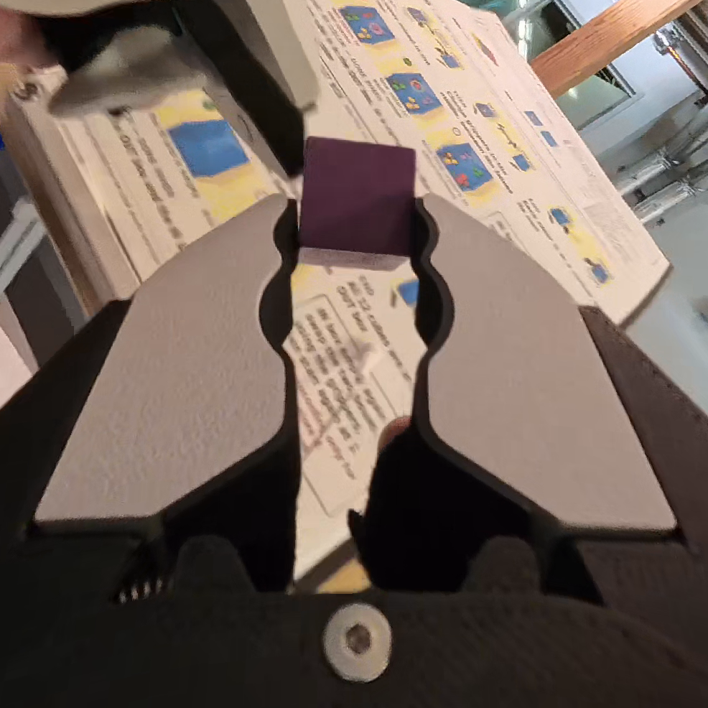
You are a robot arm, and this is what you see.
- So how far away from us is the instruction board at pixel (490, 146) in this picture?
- 35.4 cm
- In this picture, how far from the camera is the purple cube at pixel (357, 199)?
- 12.2 cm
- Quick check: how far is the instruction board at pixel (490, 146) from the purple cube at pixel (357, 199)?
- 26.9 cm
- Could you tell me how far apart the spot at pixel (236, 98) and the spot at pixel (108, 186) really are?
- 12.0 cm
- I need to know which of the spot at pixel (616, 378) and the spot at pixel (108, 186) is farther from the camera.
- the spot at pixel (108, 186)
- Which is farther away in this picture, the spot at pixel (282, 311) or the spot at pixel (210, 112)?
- the spot at pixel (210, 112)
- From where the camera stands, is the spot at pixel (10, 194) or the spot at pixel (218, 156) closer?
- the spot at pixel (218, 156)
